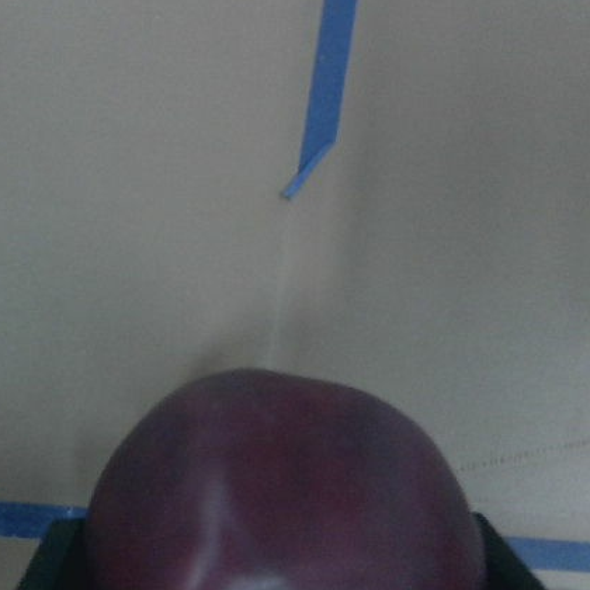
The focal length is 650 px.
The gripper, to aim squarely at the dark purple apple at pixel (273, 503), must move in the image up.
